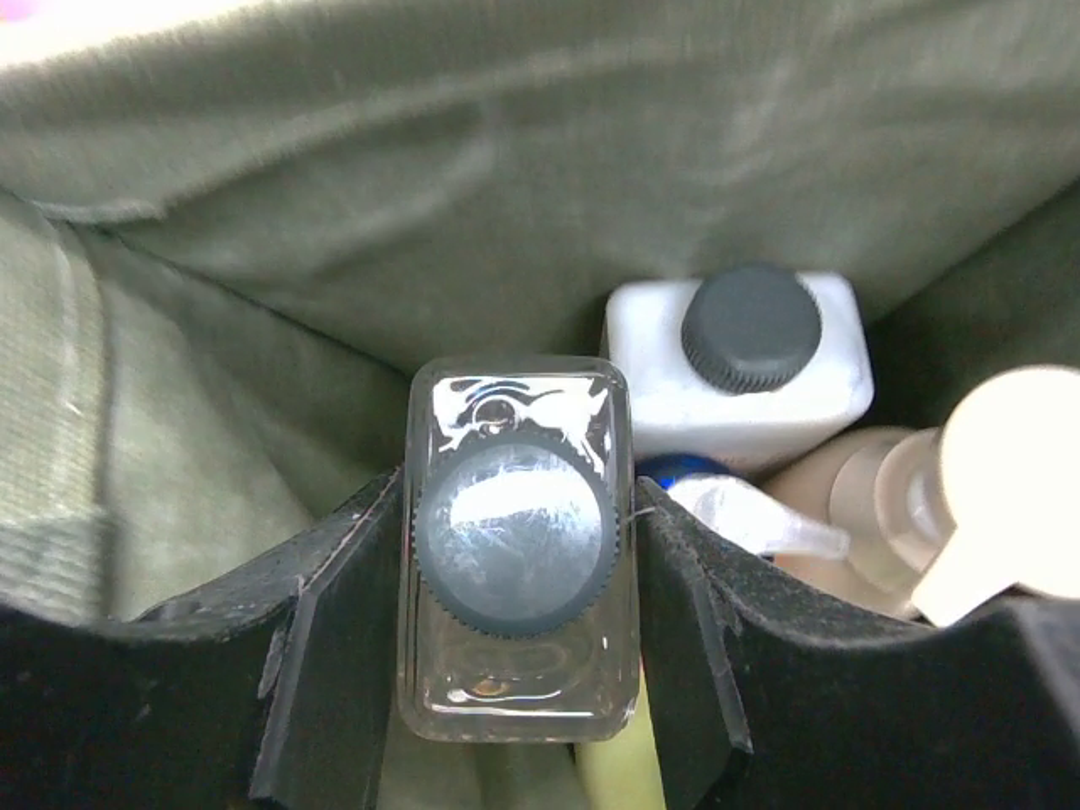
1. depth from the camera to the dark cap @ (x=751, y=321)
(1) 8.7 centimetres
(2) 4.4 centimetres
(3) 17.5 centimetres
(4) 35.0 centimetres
3
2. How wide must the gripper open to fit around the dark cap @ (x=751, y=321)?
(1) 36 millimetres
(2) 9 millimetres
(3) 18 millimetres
1
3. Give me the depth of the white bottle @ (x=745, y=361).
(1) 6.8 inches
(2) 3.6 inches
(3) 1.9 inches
1
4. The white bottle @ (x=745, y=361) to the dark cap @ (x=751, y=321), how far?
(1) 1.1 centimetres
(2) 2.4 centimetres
1
